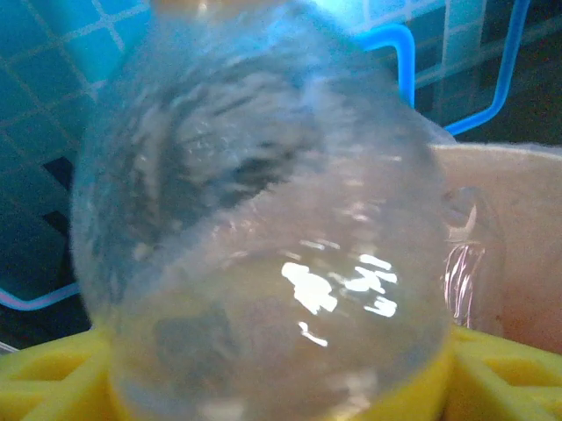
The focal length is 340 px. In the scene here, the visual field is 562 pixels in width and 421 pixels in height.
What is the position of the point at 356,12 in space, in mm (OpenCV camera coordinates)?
(61, -160, 274)

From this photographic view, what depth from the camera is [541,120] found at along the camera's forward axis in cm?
42.3

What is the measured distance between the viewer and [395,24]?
0.953ft

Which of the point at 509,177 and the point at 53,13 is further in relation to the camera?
the point at 53,13

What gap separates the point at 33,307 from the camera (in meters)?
0.38

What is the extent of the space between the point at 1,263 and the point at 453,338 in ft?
1.33

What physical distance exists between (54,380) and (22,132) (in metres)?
0.26

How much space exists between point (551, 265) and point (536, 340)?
0.07 metres

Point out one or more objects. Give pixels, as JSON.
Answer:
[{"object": "clear bottle", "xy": [264, 219]}]

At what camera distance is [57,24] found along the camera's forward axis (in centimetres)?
22.3

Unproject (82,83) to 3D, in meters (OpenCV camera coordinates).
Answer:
(-0.146, -0.093, 0.250)

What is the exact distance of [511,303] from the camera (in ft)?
0.73

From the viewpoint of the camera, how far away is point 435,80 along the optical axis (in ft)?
1.11

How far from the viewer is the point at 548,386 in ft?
0.20

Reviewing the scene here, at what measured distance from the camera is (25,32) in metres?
0.22

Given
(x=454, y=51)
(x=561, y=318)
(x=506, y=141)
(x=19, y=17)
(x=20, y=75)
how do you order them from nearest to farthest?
(x=561, y=318)
(x=19, y=17)
(x=20, y=75)
(x=454, y=51)
(x=506, y=141)

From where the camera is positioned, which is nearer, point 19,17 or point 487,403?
point 487,403

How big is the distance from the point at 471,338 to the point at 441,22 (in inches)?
12.34
